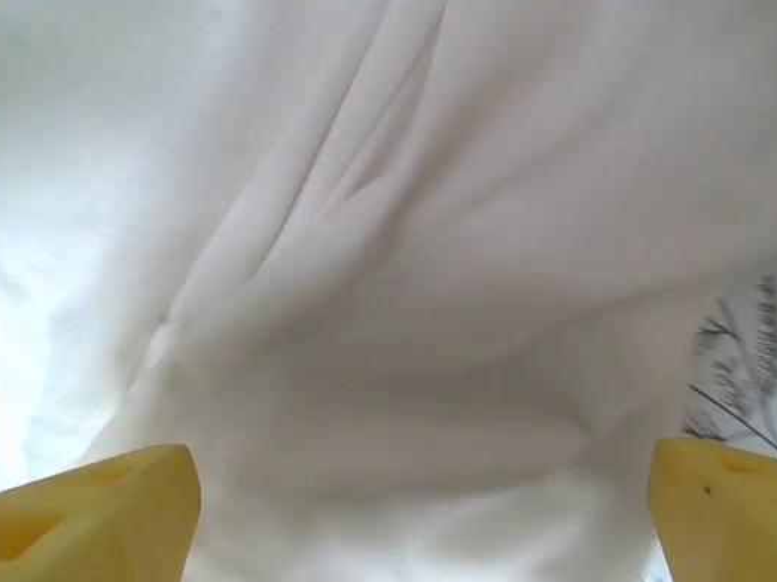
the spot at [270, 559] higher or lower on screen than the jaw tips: lower
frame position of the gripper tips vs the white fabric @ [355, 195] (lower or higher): lower
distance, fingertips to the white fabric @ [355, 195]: 5.1 cm
